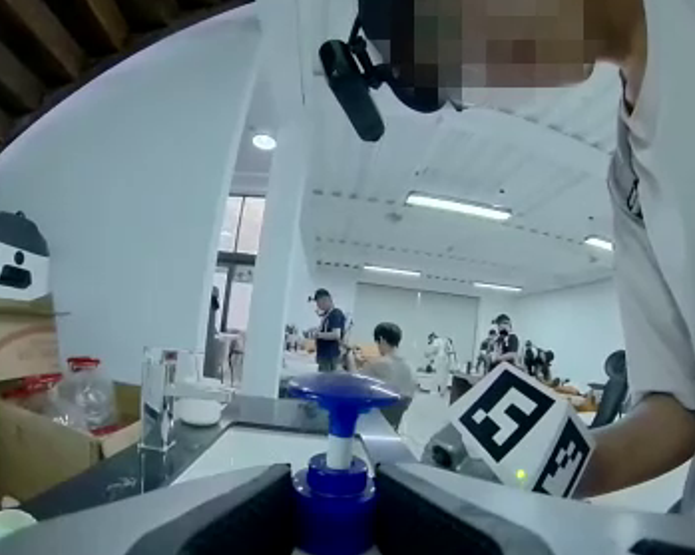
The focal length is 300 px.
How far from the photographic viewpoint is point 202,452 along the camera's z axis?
16.82 inches

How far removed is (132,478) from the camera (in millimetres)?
285

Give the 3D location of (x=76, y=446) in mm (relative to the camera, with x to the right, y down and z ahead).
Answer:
(-657, 390, 492)

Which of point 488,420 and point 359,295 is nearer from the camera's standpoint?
point 488,420

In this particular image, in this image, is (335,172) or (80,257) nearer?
(80,257)

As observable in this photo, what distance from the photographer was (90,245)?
3.557 feet

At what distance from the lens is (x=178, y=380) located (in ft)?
1.400

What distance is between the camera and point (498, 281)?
4677mm

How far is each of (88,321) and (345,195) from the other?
3.261m

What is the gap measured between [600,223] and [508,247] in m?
1.450

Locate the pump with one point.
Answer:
(333,456)

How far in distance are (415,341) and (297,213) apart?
3183 millimetres

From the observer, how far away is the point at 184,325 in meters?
1.094

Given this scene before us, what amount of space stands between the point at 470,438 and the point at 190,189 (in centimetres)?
136.4

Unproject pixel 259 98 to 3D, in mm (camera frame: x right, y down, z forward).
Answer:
(-727, -1556, 2366)

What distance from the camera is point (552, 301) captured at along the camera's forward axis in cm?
459.3

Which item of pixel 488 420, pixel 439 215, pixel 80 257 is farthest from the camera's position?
pixel 439 215

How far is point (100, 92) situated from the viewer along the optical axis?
1230 millimetres
